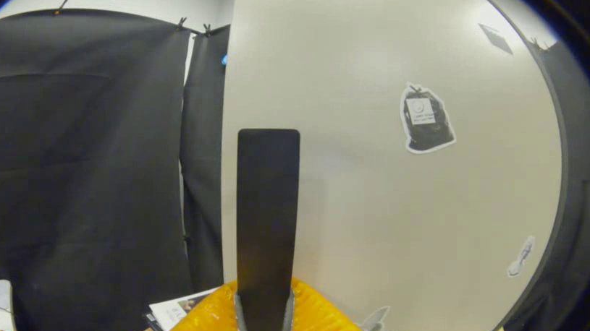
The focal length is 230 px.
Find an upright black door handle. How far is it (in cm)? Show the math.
Pixel: (266, 215)
Edges: (236, 232), (295, 233)
Size in the image = sqrt((295 - 236)^2 + (233 - 232)^2) = 59 px
True size ≈ 3.0 cm
Distance = focal length * true size / size in the image = 230 * 3.0 / 59 = 11.7 cm
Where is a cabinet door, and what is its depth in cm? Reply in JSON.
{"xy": [376, 142], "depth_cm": 13.2}
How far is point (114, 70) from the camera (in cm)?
56.1
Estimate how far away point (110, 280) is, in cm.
60.0
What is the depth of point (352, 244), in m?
0.139
